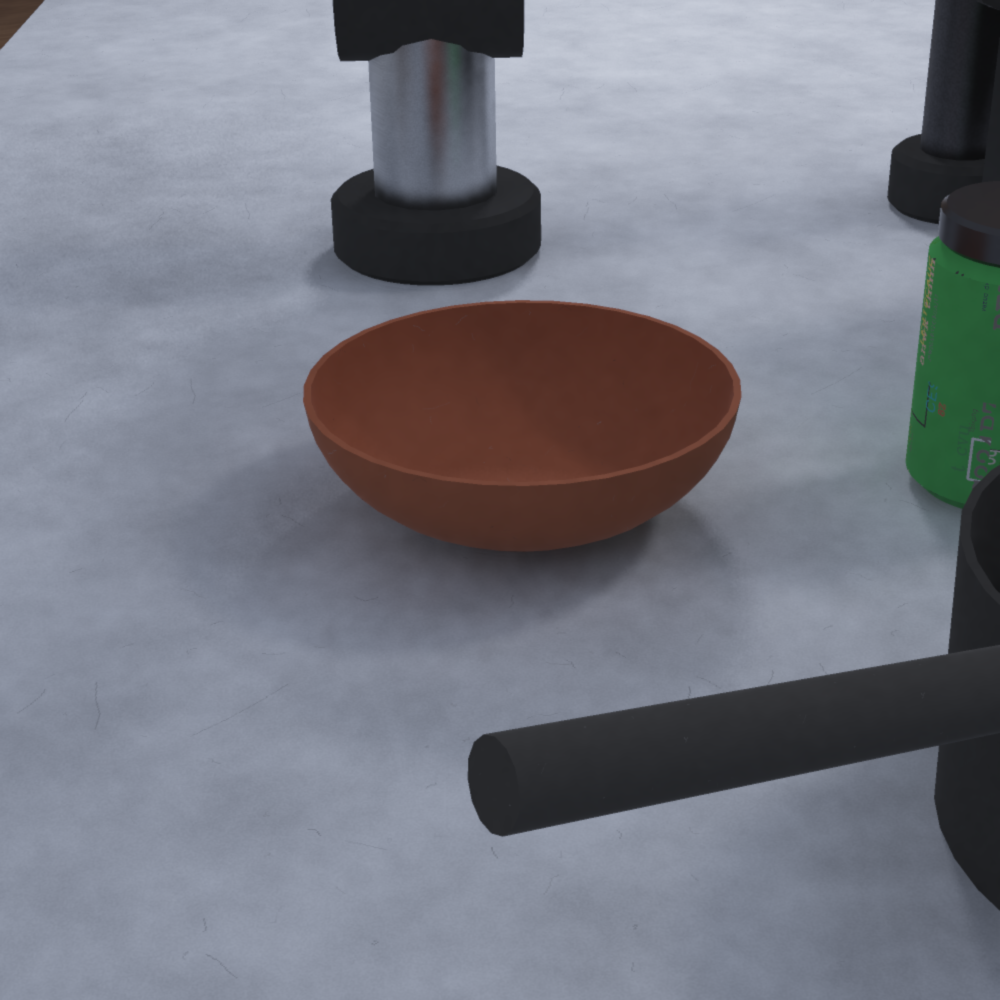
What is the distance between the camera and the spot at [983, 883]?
507 mm.
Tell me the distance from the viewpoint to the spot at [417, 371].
762 mm.
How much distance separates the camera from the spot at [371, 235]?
928 mm.
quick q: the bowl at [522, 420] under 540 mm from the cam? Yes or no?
No.
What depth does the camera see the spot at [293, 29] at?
1438 mm.
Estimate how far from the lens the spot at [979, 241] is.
657 mm.
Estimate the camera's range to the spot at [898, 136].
1157 mm.
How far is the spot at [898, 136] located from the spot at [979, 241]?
526 mm.
